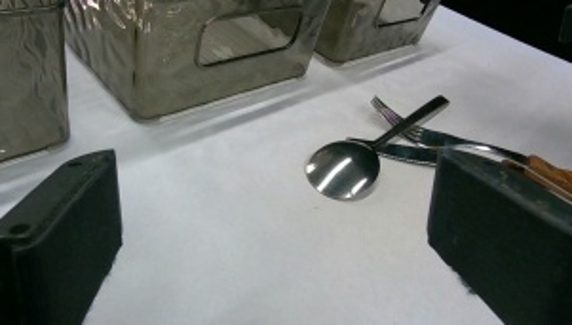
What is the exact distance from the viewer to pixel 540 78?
0.447 metres

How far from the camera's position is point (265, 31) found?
0.929ft

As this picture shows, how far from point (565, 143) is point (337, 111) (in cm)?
19.3

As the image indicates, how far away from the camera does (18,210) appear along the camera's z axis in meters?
0.065

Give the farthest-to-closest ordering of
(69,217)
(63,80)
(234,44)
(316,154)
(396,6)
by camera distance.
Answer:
(396,6) → (234,44) → (316,154) → (63,80) → (69,217)

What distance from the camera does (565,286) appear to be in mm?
70

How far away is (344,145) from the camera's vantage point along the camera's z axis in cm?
26.5

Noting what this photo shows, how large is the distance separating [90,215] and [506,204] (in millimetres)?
79

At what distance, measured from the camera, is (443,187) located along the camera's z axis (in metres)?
0.096

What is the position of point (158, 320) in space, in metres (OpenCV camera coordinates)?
(-0.048, 0.059, 0.153)

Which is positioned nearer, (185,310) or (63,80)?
(185,310)

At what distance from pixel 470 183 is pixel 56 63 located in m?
0.170

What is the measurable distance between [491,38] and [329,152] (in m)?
0.361

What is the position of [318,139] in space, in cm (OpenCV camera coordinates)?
(2.0, -1.5, 26.8)

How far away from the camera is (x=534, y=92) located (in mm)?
418

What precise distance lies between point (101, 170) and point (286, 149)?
17.2cm

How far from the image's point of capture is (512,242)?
3.11 inches

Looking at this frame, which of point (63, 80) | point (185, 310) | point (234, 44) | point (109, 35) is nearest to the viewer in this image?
point (185, 310)

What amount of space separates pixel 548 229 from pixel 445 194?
0.081ft

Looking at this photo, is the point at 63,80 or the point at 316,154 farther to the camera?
the point at 316,154

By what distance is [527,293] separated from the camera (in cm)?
7.7

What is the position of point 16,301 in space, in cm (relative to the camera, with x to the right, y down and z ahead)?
(-4.2, 2.1, 6.0)

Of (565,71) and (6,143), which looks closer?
(6,143)
